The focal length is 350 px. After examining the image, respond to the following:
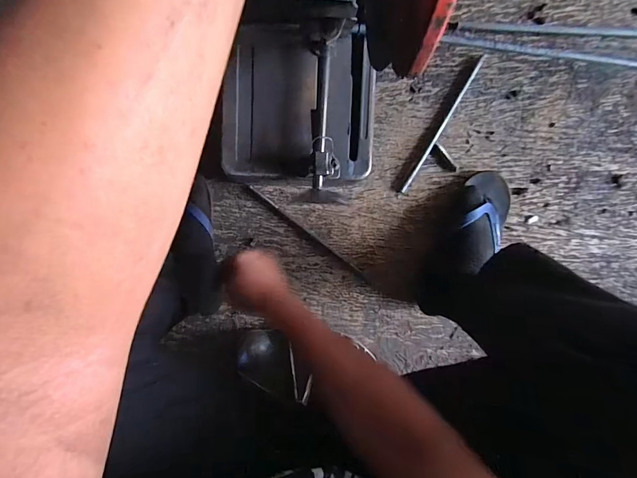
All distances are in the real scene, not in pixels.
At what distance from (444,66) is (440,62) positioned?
0.039ft

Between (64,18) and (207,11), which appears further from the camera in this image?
(207,11)

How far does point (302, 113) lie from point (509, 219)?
0.431m

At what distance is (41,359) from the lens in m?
0.097

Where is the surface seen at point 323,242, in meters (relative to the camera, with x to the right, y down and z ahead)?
(0.006, 0.007, 0.663)

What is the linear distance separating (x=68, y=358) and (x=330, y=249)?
1.876ft

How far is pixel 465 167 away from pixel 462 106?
0.111m

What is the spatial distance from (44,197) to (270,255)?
22.33 inches

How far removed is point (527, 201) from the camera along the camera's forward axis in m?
0.693

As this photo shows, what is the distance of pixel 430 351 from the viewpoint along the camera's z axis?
0.702 meters

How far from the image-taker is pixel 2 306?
0.087 m

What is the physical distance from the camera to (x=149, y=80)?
104 millimetres

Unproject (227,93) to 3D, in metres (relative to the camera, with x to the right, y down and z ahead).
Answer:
(-0.150, -0.235, 0.556)

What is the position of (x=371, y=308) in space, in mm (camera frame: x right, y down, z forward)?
(99, 134, 681)

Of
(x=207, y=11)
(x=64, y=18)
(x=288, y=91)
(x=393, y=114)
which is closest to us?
(x=64, y=18)

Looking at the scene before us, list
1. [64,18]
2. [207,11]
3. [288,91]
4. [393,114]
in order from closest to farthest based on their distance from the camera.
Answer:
[64,18] → [207,11] → [288,91] → [393,114]

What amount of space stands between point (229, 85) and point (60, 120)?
0.521 meters

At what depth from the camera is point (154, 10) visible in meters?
0.102

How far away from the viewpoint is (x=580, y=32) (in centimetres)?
67.2

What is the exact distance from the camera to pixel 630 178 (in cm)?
70.0

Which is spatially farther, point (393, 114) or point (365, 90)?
point (393, 114)

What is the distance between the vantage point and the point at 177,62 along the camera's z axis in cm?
11.2
